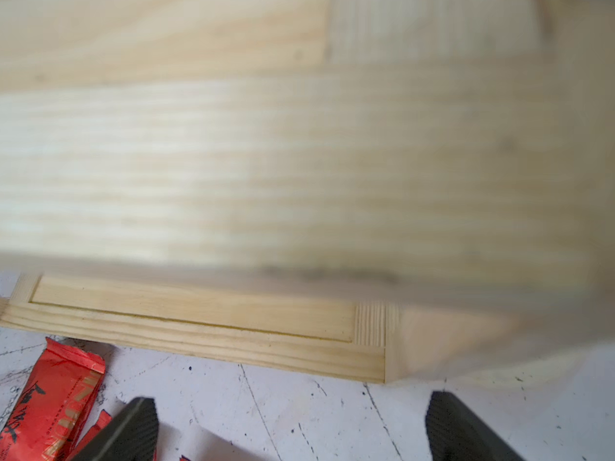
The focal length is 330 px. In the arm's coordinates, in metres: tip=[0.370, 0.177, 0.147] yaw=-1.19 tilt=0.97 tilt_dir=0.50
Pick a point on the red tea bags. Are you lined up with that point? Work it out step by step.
Red tea bags: at (32, 426)
Going straight down, the gripper lands at: (324, 413)
Offset right in the picture ≈ -0.195 m
Offset up in the picture ≈ -0.009 m
Picture right, in the arm's axes = (cos(yaw), sin(yaw)) = (cos(-1.19), sin(-1.19)) = (0.372, -0.928)
Picture up, in the arm's axes = (-sin(yaw), cos(yaw)) = (0.928, 0.372)
Move = offset right × picture right + offset up × picture up = -0.195 × (0.372, -0.928) + (-0.009) × (0.928, 0.372) = (-0.081, 0.178) m
Target = tip + move = (0.370, 0.177) + (-0.081, 0.178) = (0.289, 0.355) m
Distance to move = √((-0.081)² + 0.178²) = 0.196 m
Lined up (within 0.02 m)? 0.196 ≥ 0.02, so no
